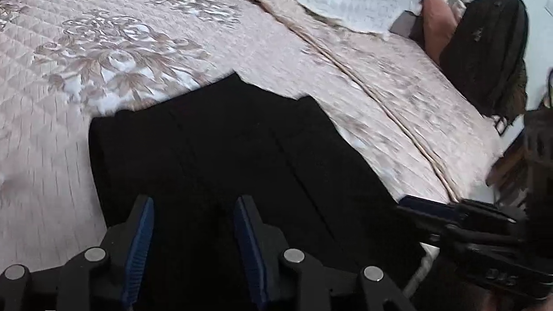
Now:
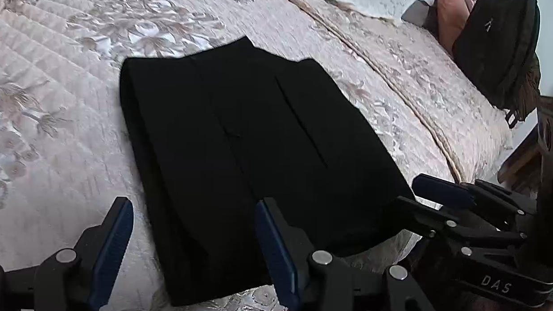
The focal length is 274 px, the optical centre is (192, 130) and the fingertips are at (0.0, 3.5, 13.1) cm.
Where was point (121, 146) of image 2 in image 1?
[93, 221]
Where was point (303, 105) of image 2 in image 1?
[302, 159]
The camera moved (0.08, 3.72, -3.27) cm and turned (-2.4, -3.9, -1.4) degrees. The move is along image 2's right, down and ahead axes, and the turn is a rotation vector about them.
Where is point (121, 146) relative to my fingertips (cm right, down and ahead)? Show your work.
In image 1: (93, 221)
Lens distortion: too large to triangulate
Depth: about 19.4 cm
Right of the camera = (x - centre x) * depth / focal length = (121 - 192) * 19.4 / 274 = -5.0 cm
Down from the camera = (y - centre y) * depth / focal length = (146 - 130) * 19.4 / 274 = 1.1 cm
From the fingertips = (right, down, depth) - fingertips = (-5.0, 1.1, 19.4) - (0.0, 3.5, 13.1) = (-5.0, -2.4, 6.3) cm
Is that point where the fingertips would close? no
